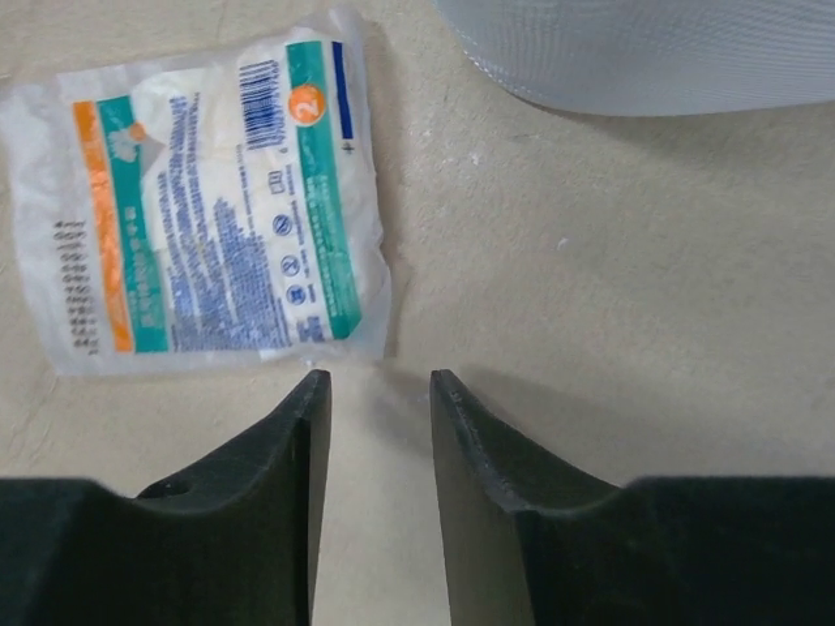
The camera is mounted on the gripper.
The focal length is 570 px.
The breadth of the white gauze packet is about 3.8 in.
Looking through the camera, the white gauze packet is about 6.7 in away.
